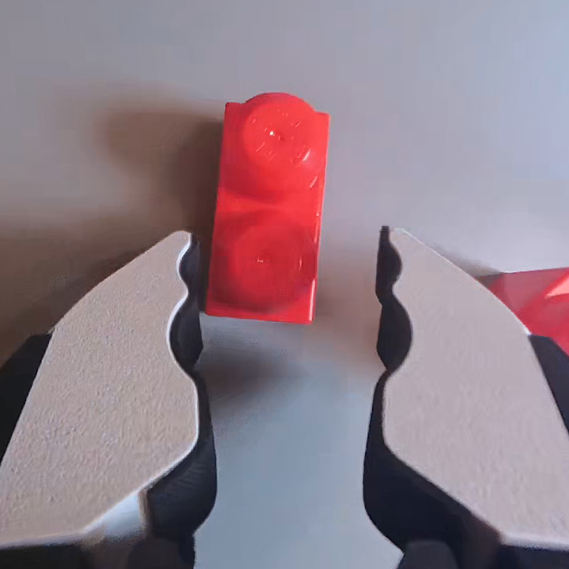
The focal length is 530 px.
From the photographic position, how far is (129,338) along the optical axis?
0.303 feet

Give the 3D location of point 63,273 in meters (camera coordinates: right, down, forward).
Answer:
(-0.071, -0.003, 0.168)

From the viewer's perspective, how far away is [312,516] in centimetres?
17.2

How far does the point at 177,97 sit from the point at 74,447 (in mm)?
130

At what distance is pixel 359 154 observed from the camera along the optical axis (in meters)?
0.18

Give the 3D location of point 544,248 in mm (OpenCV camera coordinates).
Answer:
(89, -12, 179)

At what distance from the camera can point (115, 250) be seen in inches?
6.68

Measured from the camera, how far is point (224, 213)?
0.464 feet

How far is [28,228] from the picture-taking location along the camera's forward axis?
16.8 centimetres

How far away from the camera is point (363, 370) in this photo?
0.571ft

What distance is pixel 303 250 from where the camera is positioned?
138 mm

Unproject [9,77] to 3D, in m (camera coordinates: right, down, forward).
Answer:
(-0.089, -0.067, 0.168)

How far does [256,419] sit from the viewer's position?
0.17 metres
